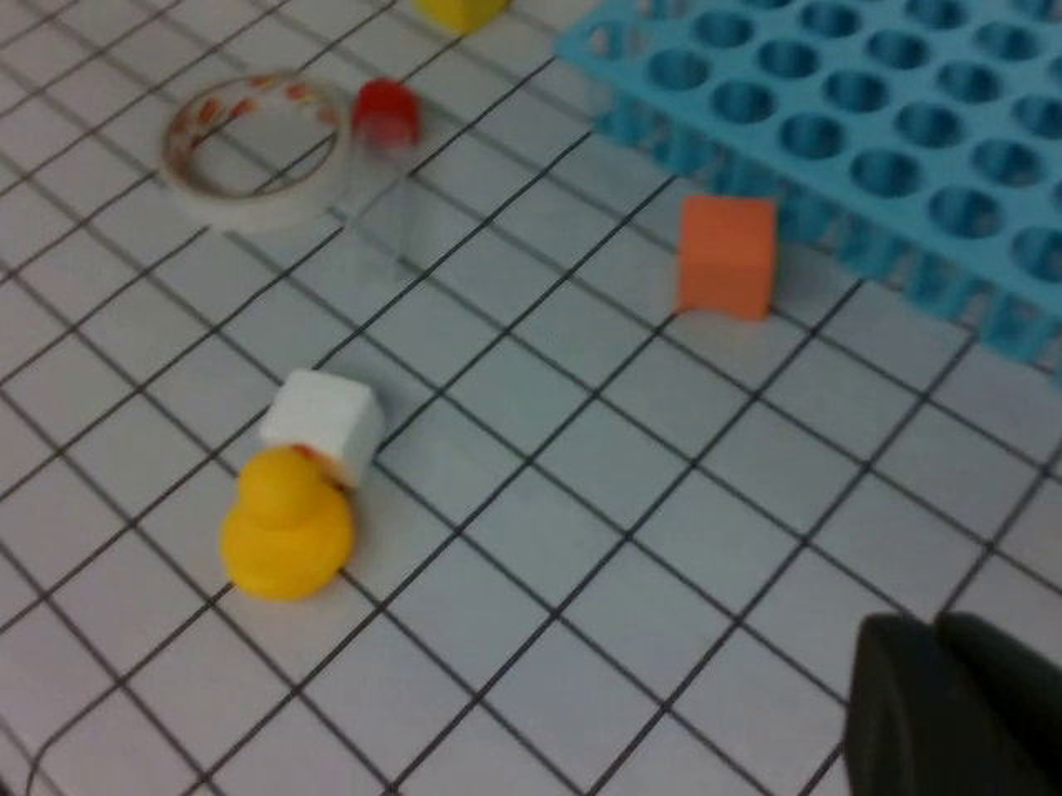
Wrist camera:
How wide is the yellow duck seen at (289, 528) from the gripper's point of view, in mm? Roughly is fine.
45

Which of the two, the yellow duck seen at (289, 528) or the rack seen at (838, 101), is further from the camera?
rack

